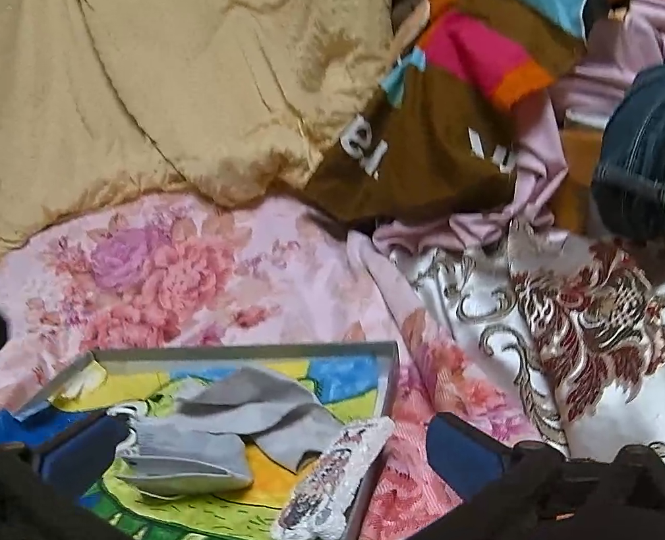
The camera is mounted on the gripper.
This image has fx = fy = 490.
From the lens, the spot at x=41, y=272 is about 67 cm away.
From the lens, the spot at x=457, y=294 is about 47 cm away.
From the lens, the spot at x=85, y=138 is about 83 cm away.
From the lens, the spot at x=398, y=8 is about 72 cm away.
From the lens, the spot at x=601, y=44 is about 47 cm away.
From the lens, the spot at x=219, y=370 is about 47 cm away.
